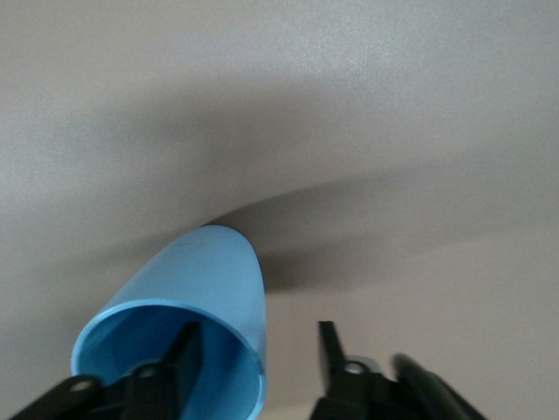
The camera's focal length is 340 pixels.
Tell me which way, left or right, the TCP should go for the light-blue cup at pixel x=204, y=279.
left
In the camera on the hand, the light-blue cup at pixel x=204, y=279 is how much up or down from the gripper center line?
up 3.1 centimetres
